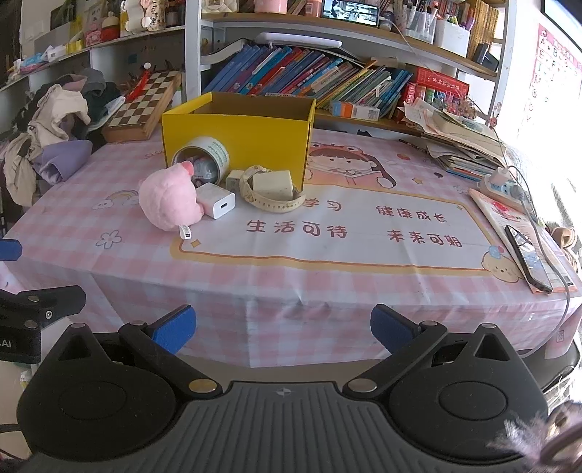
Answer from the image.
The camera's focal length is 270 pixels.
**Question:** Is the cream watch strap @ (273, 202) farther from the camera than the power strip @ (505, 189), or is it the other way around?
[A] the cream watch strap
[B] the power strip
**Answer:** B

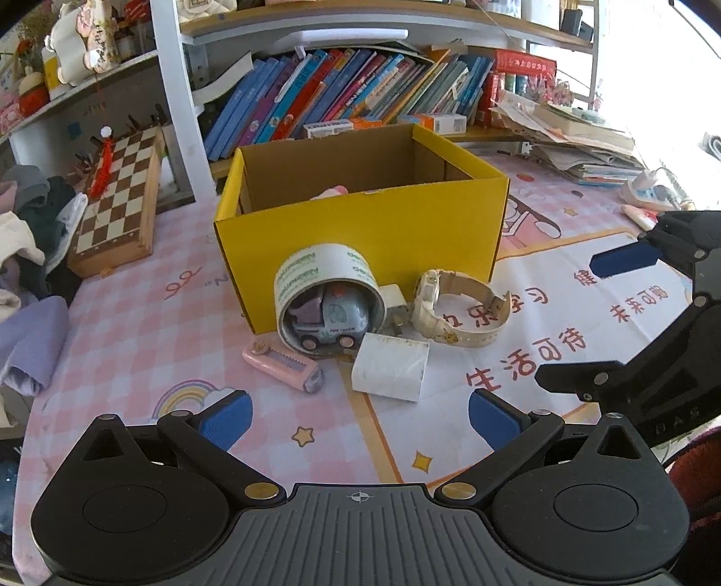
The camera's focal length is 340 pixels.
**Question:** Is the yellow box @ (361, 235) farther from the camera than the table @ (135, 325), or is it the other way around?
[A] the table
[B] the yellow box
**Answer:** A

